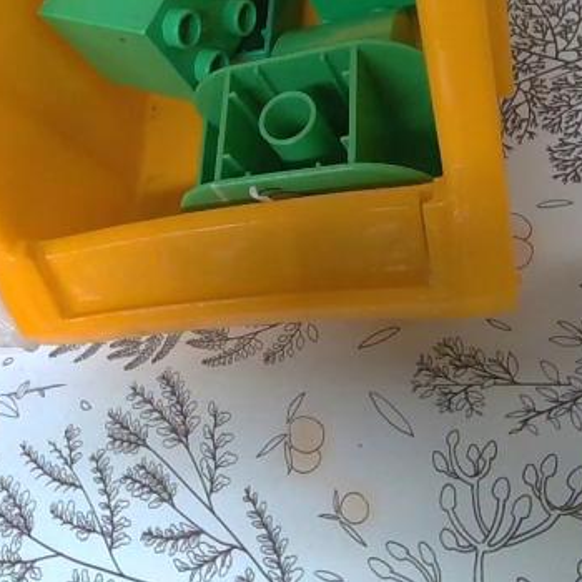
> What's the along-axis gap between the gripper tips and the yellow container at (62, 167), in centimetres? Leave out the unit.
9.5
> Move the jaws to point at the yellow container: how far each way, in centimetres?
left: 5.3 / up: 1.6
